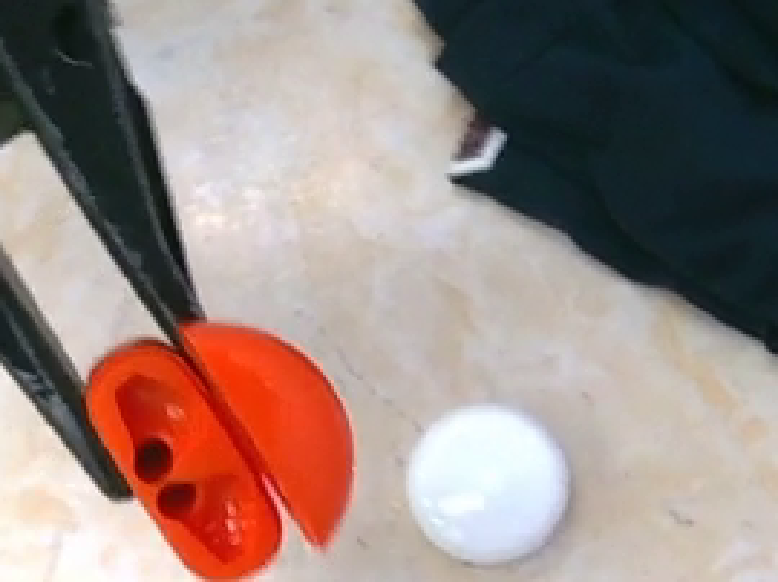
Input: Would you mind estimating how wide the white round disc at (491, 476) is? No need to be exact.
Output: ~5 cm
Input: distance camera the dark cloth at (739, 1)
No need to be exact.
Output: ~32 cm
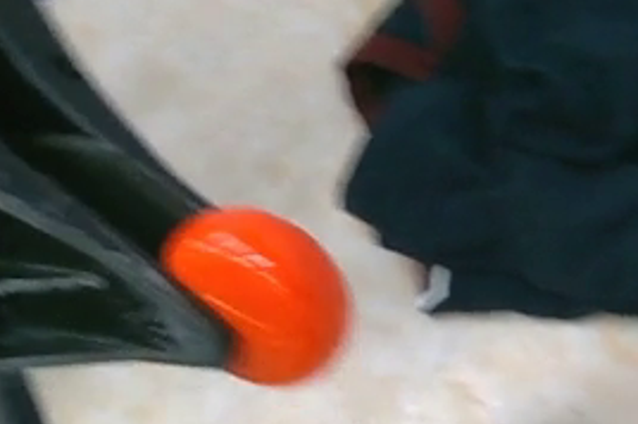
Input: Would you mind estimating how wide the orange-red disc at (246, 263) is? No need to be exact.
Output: ~3 cm
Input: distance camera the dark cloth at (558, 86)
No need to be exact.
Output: ~38 cm
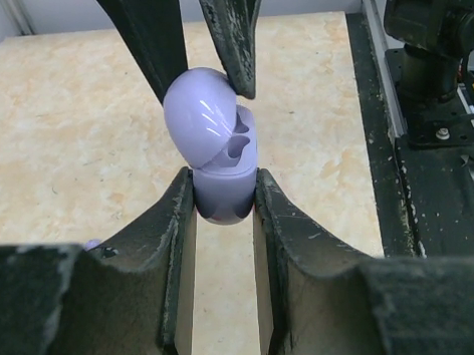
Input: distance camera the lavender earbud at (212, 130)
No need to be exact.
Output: ~11 cm
